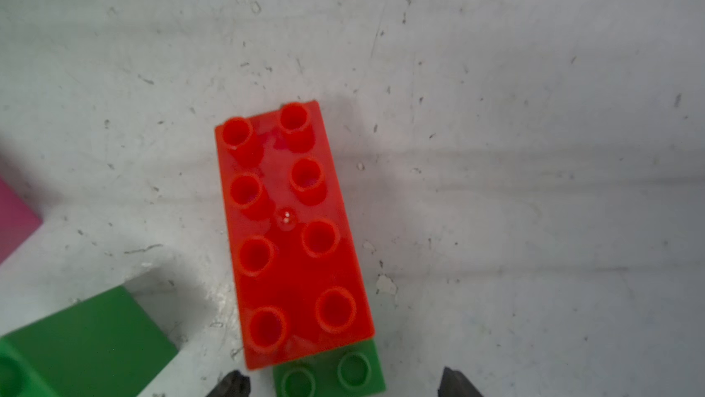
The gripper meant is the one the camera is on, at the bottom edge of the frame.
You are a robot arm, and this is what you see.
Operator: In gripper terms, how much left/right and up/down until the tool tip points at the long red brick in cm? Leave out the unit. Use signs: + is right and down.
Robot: [-1.4, -5.4]
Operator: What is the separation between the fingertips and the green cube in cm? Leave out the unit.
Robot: 1.8
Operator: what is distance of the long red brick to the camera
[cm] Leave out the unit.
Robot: 7.4
